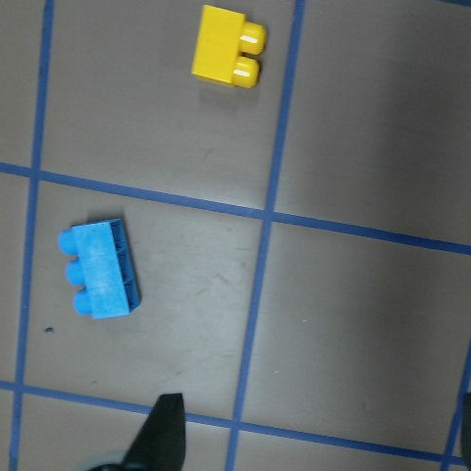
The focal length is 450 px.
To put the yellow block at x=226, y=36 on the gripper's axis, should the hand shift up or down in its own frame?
up
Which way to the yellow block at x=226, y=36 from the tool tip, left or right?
left
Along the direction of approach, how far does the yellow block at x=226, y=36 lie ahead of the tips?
roughly 0.281 meters
